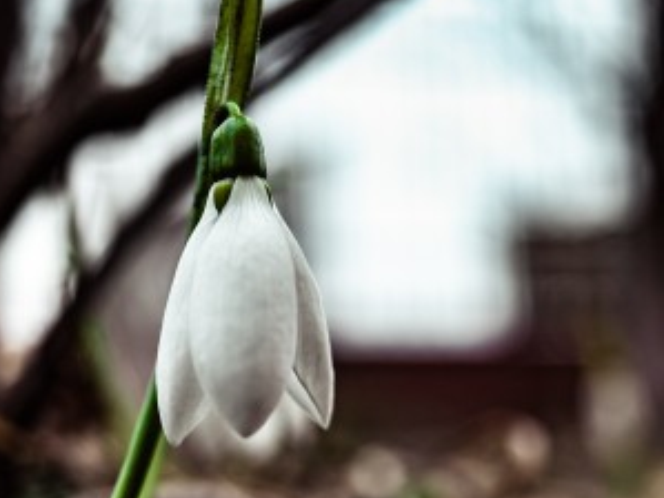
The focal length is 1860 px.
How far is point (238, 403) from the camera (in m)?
0.190
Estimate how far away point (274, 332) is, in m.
0.192
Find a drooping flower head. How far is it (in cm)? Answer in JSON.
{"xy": [240, 305], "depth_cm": 19.3}
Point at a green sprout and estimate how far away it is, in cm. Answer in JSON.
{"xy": [207, 363], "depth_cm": 19.2}
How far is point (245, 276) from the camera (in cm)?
19.5
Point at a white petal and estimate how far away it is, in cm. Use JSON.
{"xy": [245, 310], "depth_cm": 19.3}
